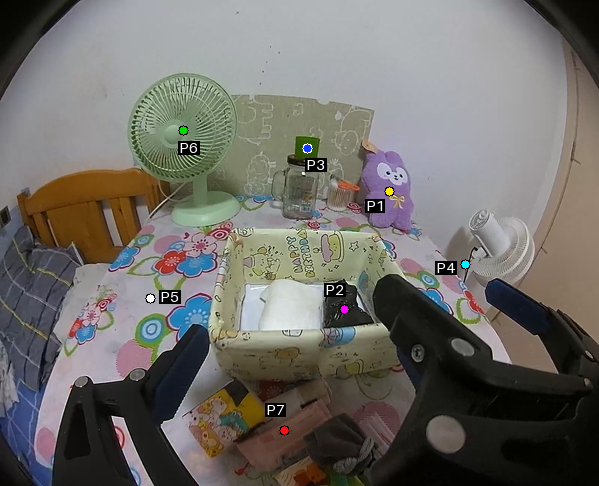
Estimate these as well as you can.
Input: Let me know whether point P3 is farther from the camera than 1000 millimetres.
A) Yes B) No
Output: B
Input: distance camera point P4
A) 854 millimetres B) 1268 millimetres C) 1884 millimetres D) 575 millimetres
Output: A
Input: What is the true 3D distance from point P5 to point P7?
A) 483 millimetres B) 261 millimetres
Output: B
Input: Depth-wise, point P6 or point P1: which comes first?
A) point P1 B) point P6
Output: B
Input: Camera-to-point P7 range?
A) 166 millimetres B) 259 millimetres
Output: A
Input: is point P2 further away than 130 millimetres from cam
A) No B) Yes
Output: B
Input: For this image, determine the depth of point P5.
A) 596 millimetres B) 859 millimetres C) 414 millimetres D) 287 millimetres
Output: D
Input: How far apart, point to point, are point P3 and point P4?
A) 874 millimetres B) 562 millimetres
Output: A
